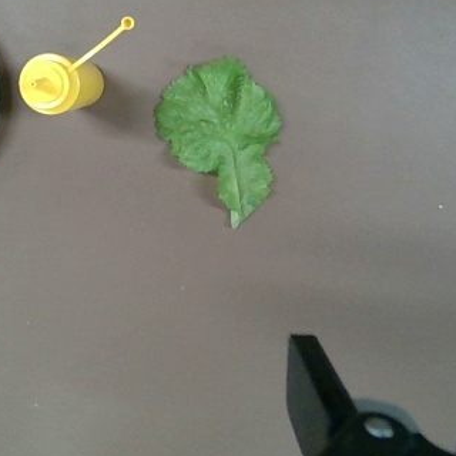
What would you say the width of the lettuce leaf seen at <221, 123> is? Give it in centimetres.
14.3cm or so.
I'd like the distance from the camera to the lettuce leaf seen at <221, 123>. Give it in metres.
Around 0.547m.
